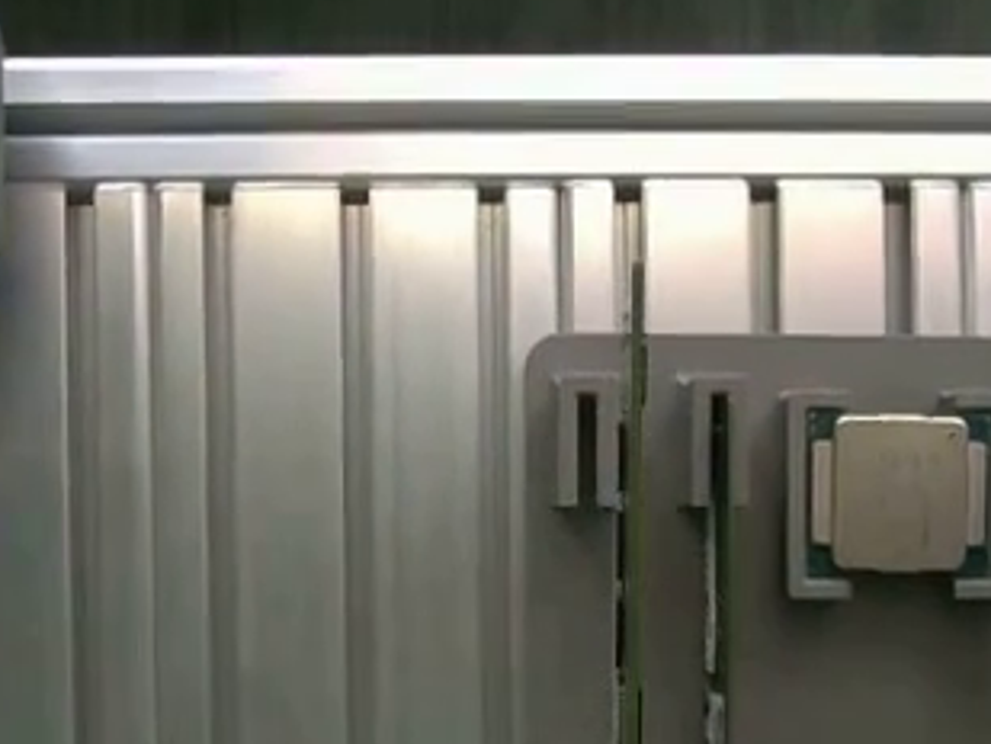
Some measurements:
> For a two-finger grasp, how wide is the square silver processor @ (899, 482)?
~4.1 cm.
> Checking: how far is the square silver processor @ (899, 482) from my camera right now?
~35.1 cm.
